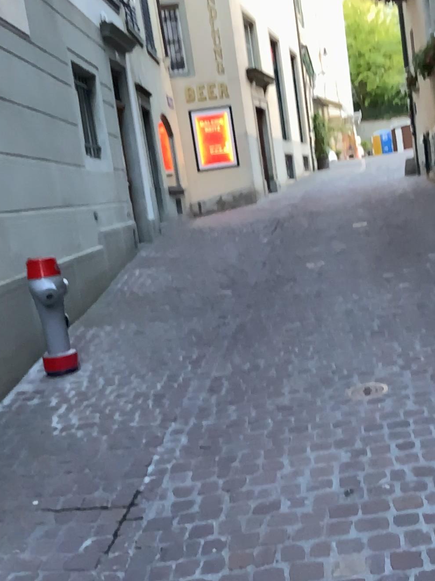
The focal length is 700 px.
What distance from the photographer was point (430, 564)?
200 centimetres

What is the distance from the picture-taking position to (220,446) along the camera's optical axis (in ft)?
10.4

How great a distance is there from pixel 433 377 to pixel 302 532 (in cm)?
144

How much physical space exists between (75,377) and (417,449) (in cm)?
244

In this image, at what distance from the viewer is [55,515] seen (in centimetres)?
283

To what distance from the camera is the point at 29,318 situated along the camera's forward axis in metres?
4.91

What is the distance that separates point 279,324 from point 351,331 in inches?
22.2

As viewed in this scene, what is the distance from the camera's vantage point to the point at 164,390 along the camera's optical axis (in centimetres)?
405

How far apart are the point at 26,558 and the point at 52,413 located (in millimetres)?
1492

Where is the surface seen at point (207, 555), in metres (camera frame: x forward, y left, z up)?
(2.33, 0.03, -0.88)

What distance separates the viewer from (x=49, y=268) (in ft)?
15.3

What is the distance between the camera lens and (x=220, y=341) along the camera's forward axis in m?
4.71

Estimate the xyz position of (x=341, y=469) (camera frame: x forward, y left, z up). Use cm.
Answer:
(271, -48, -70)

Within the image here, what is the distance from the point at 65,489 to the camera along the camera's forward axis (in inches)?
120

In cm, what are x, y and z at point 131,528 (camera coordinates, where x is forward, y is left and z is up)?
(261, 32, -88)

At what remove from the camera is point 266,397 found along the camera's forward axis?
365cm
